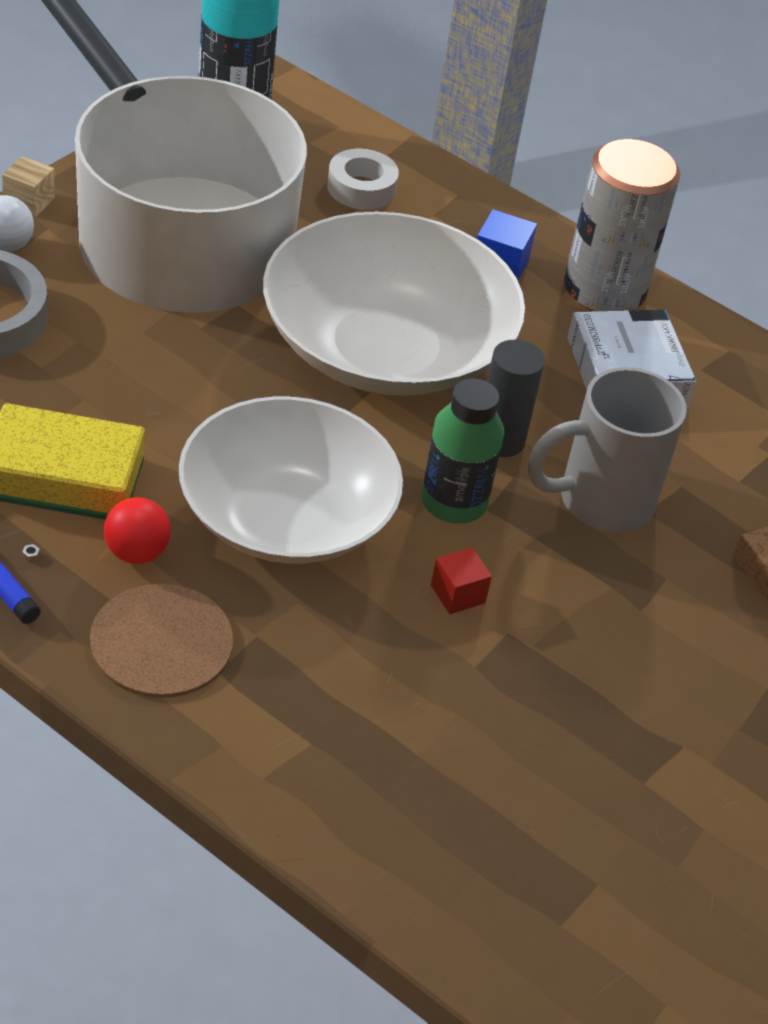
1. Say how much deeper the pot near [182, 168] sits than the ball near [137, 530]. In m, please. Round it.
0.3
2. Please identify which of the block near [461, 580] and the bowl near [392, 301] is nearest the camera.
block
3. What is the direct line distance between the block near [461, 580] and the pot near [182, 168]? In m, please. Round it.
0.5
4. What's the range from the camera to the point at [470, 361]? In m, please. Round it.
1.3
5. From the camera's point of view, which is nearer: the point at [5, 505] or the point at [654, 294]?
point at [5, 505]
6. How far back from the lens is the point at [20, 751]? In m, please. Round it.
2.2
